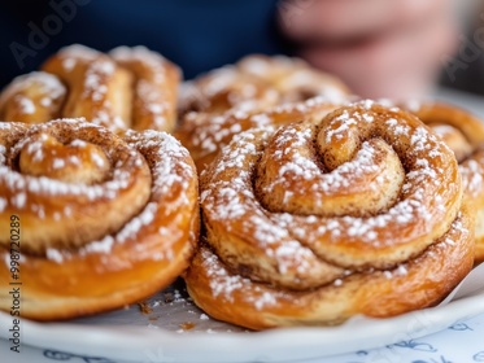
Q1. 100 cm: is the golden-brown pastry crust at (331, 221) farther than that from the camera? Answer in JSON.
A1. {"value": false}

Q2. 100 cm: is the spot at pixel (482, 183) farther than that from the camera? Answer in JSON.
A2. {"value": false}

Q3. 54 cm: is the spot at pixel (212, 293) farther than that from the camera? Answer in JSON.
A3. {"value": false}

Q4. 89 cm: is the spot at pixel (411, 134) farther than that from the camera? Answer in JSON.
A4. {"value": false}

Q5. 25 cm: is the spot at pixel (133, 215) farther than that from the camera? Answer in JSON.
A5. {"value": true}

